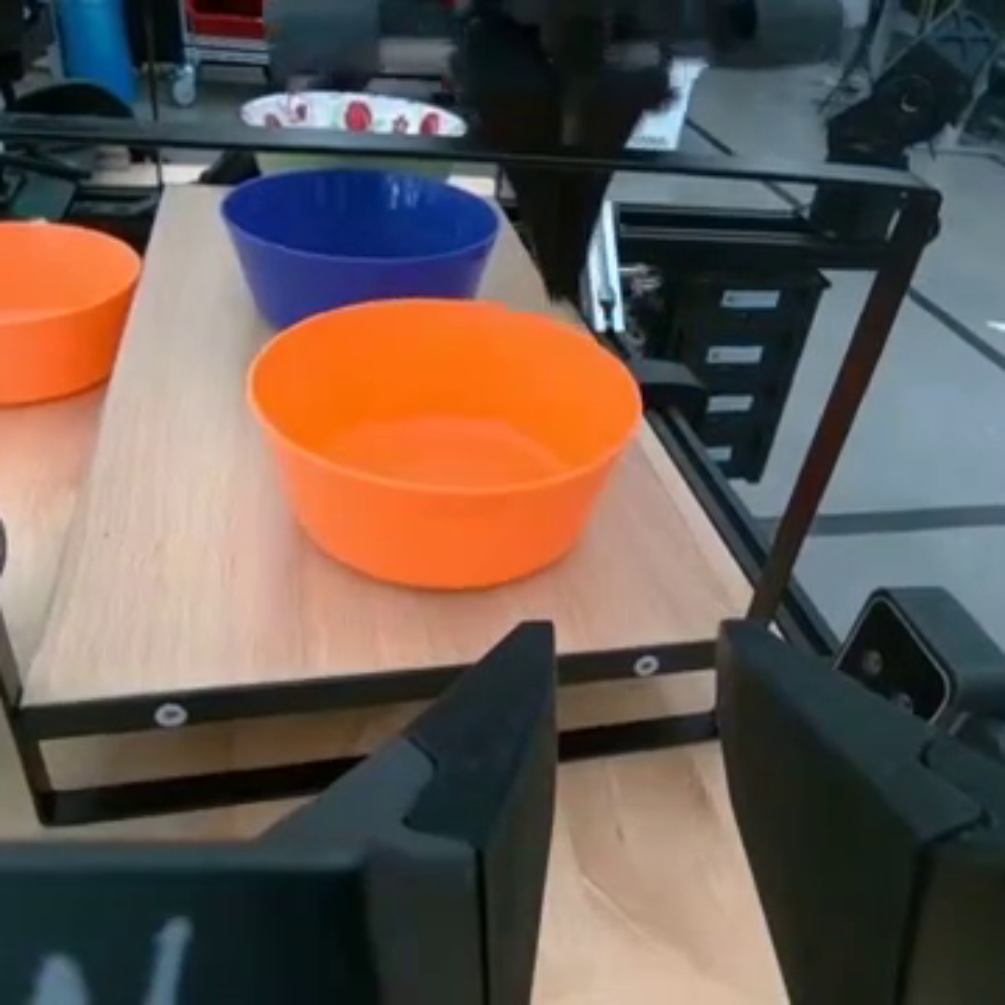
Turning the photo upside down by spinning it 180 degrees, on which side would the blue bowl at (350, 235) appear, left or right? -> right
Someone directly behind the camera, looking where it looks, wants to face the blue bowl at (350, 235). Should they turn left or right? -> left
